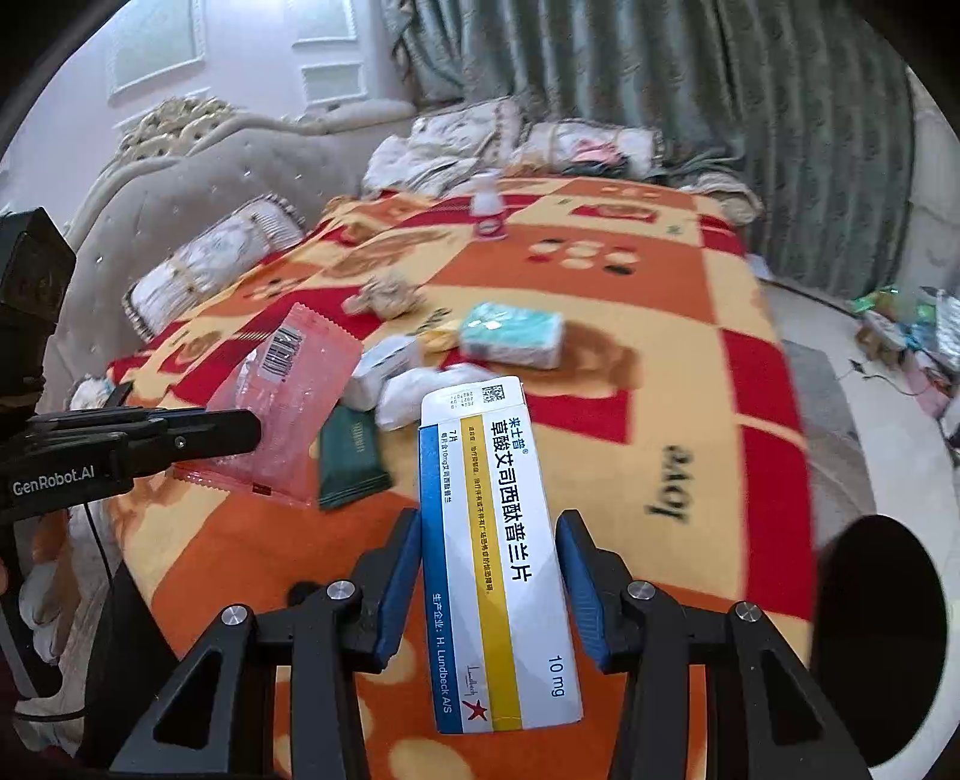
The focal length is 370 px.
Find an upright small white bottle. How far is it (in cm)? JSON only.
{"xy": [488, 207], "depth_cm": 47.3}
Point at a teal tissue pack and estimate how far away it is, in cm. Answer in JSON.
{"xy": [513, 333], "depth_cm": 27.1}
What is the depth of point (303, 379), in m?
0.143
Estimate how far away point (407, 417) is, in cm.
24.1
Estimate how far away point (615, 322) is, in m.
0.315
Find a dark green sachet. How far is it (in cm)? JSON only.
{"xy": [351, 459], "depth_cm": 22.6}
